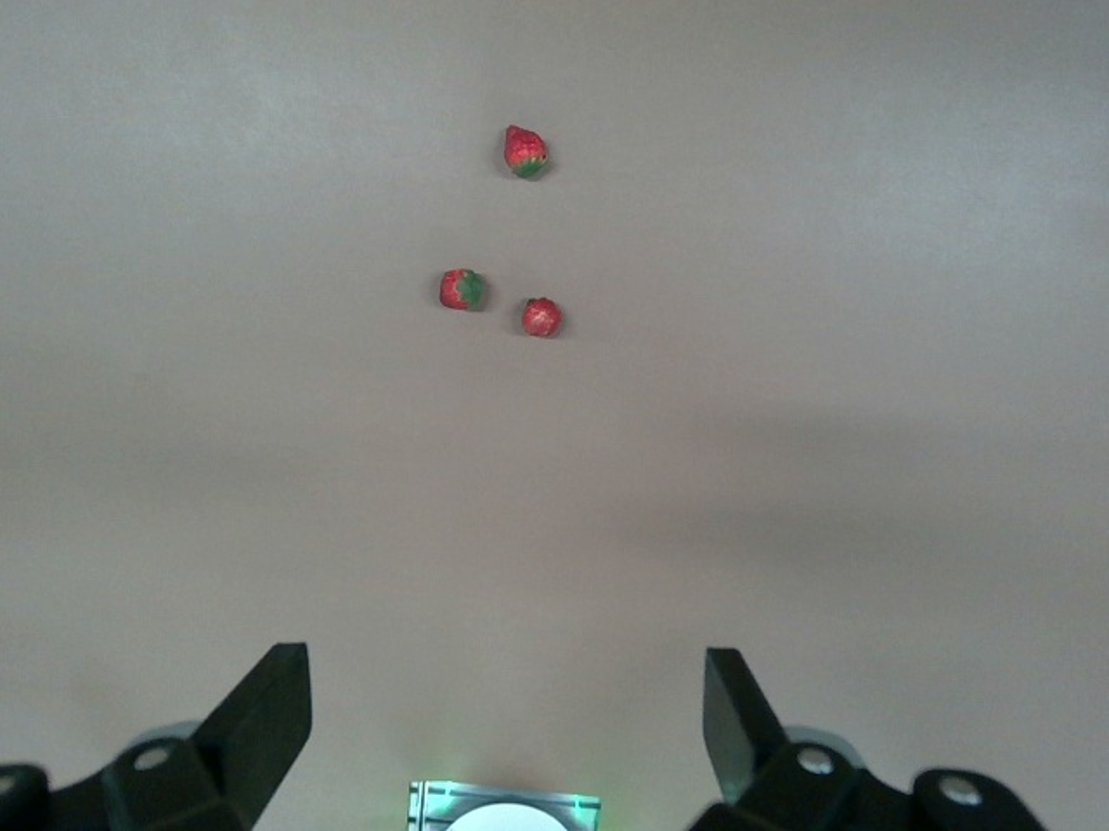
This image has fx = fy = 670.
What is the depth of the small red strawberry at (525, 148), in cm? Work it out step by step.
Real span: about 3.3 cm
Opposite edges: (525, 130), (525, 177)
Span in the image = 177 - 130 = 47 px
Depth = focal length * real span / span in the image = 670 * 3.3 / 47 = 47.0 cm
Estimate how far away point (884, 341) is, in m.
0.560
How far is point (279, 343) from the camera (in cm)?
55.8
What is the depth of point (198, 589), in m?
0.619
